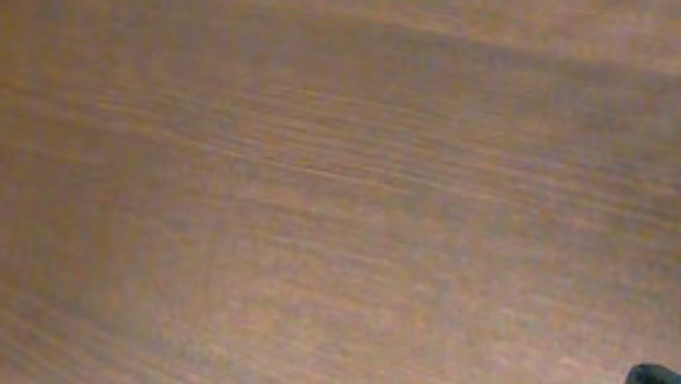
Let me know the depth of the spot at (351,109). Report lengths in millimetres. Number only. 507
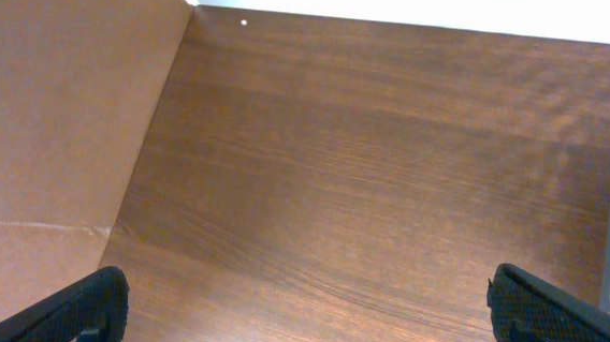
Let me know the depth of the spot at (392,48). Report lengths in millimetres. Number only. 527
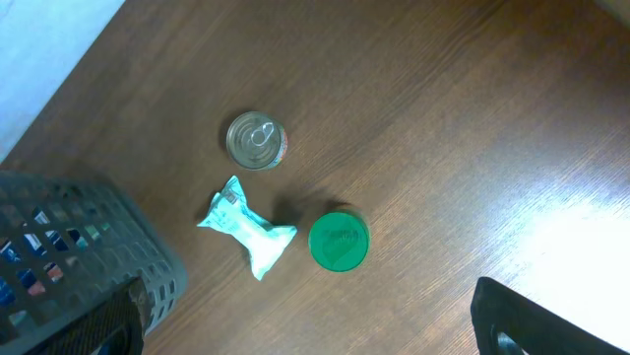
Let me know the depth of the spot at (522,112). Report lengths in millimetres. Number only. 383
